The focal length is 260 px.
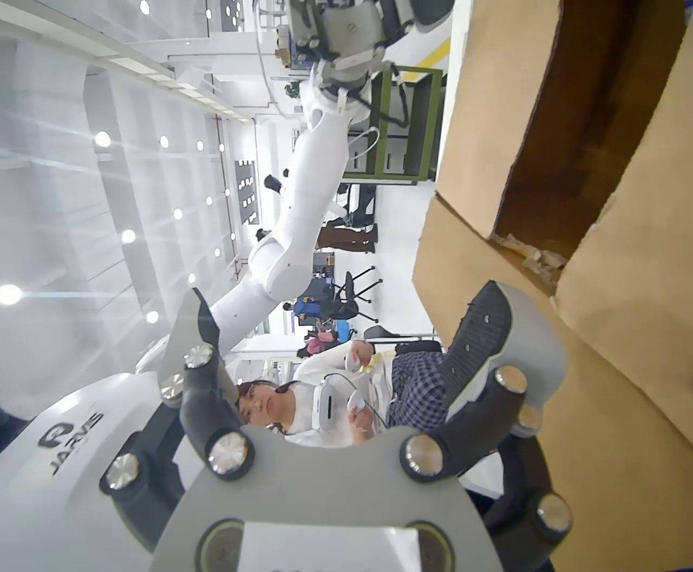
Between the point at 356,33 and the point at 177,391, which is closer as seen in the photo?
the point at 177,391

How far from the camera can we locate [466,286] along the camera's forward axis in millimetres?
229

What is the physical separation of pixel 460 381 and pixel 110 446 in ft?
1.194

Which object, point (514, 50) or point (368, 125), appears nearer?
point (514, 50)

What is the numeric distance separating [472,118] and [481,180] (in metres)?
0.058

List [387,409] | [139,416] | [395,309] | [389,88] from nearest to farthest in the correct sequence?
[139,416] < [387,409] < [389,88] < [395,309]

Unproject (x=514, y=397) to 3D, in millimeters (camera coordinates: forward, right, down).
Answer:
(66, 49, 34)

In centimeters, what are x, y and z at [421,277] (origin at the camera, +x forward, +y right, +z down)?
(32.6, 10.9, 0.6)

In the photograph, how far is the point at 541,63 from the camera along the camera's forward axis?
0.137 meters

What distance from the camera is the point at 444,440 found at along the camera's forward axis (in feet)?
0.195

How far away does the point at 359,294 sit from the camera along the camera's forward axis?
3510mm

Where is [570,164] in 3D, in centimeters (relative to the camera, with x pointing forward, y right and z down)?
(25.3, 25.3, -11.5)

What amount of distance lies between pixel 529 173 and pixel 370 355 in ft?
3.070

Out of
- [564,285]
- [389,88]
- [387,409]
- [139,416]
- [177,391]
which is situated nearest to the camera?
[177,391]

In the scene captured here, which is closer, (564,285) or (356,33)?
(564,285)

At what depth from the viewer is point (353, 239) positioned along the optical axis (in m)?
3.342

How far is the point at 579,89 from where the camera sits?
0.210 metres

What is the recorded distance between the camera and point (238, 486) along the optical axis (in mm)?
51

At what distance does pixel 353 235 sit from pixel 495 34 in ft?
10.472

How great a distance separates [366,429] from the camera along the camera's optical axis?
865mm

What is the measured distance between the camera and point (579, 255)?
0.394ft

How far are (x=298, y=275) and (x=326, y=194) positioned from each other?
15.8 cm
